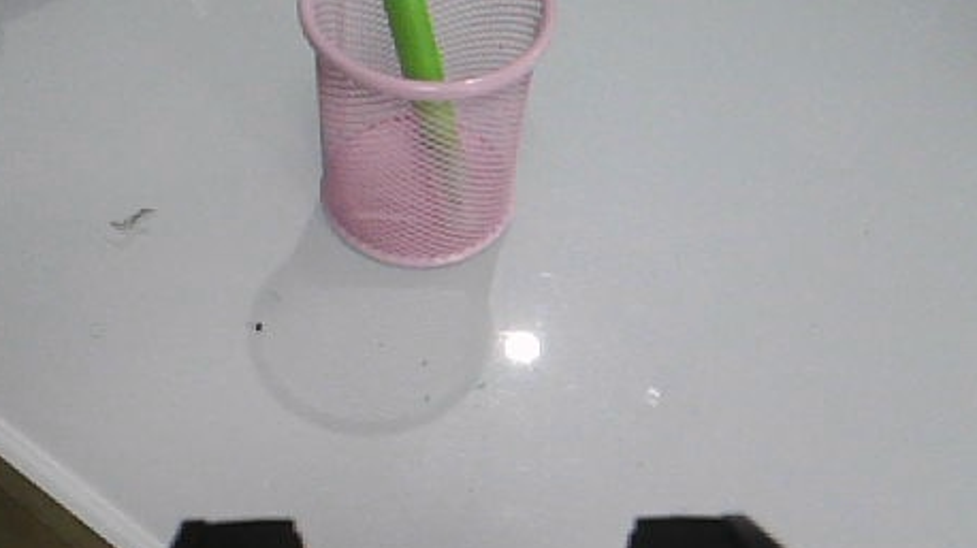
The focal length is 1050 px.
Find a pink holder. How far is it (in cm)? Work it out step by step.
Location: (417, 190)
Opposite edges: (320, 109), (527, 83)
Size in the image = sqrt((527 - 320)**2 + (109 - 83)**2) = 209 px
Actual size ~ 7.4 cm
Distance from the camera = focal length * actual size / size in the image = 1050 * 7.4 / 209 = 37.2 cm
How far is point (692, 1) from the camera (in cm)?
52.1
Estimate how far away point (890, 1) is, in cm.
53.0
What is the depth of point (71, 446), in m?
0.368
